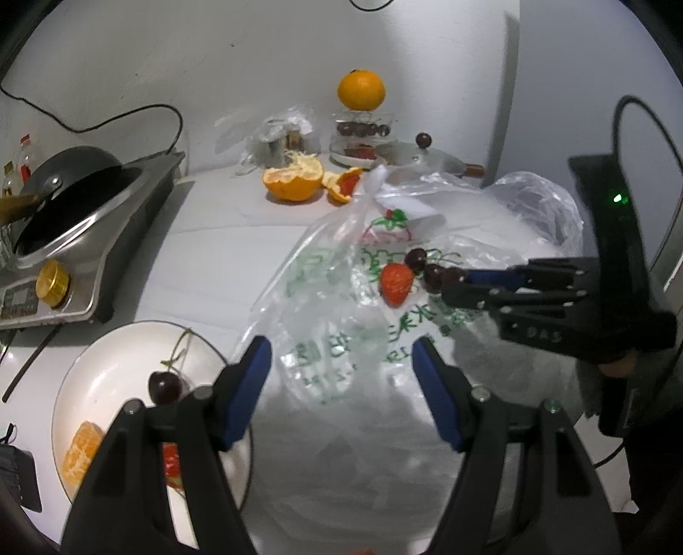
Would you say the spot at pixel (230, 220) sits under 710 mm away from the camera?
A: Yes B: No
=> A: Yes
Which object lies further away from the lens, the spot at pixel (406, 290) or the spot at pixel (448, 87)?
A: the spot at pixel (406, 290) B: the spot at pixel (448, 87)
=> B: the spot at pixel (448, 87)
Is it the spot at pixel (264, 132) or the spot at pixel (401, 436) that's closer to the camera?
A: the spot at pixel (264, 132) B: the spot at pixel (401, 436)
=> B: the spot at pixel (401, 436)
How far into the scene is the spot at pixel (305, 257), counting from the camera?
A: 57 mm B: 205 mm C: 30 mm D: 108 mm
=> B: 205 mm
Report the depth value at the spot at pixel (242, 324).
A: 151 mm B: 318 mm C: 219 mm D: 104 mm
=> C: 219 mm
Measure how far the spot at pixel (401, 436) and the spot at pixel (264, 132) are from each other.
A: 737 mm B: 365 mm C: 519 mm D: 257 mm
=> C: 519 mm
